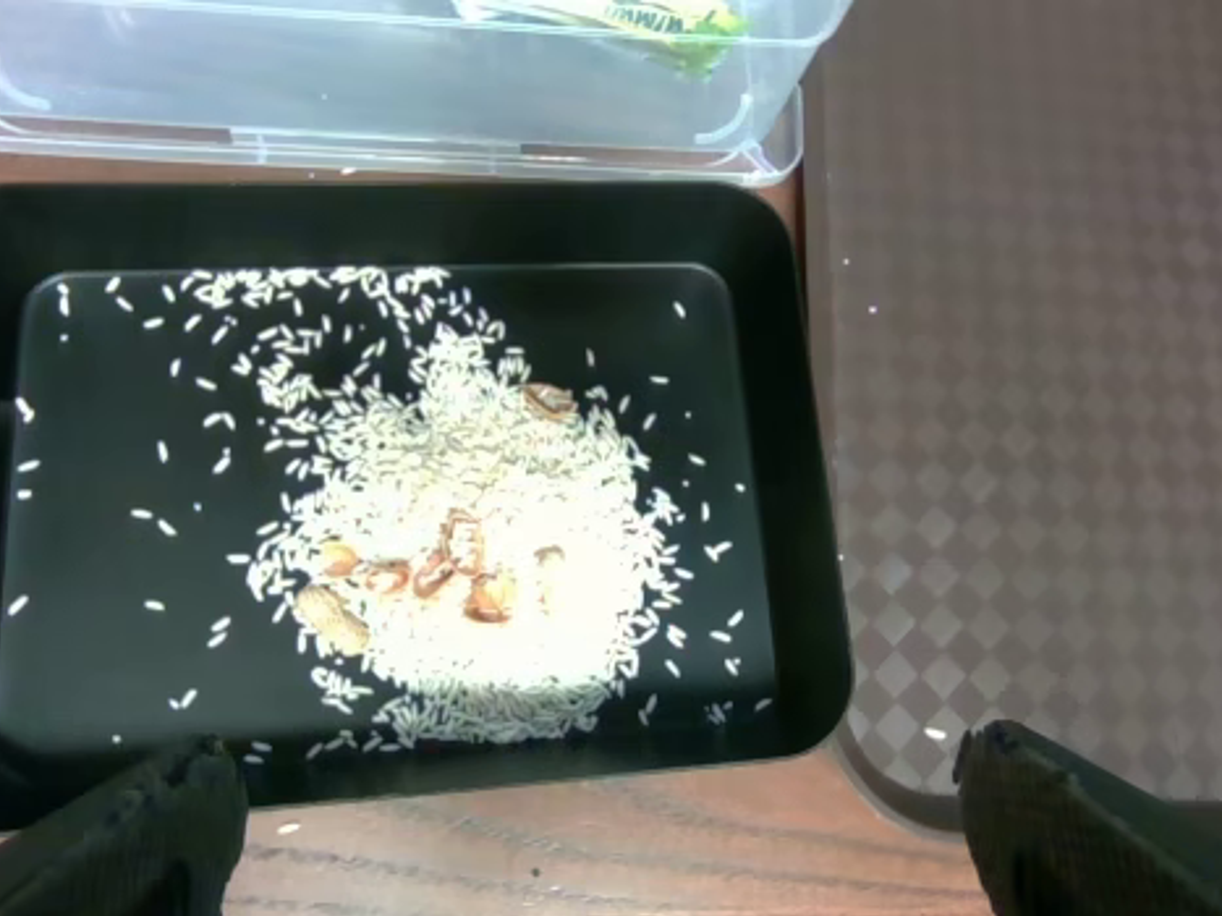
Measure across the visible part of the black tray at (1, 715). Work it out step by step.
True size: about 19.6 cm
Opposite edges: (309, 189), (362, 796)
Apparent size = sqrt((362 - 309)^2 + (796 - 189)^2) = 609 px
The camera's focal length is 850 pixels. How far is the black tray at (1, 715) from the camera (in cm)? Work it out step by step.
Distance from the camera = focal length * true size / apparent size = 850 * 19.6 / 609 = 27.4 cm
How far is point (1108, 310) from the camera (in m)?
0.341
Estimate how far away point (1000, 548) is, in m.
0.310
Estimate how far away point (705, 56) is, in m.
0.270
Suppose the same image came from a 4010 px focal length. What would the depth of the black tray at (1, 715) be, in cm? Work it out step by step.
Distance from the camera = focal length * true size / apparent size = 4010 * 19.6 / 609 = 129.1 cm
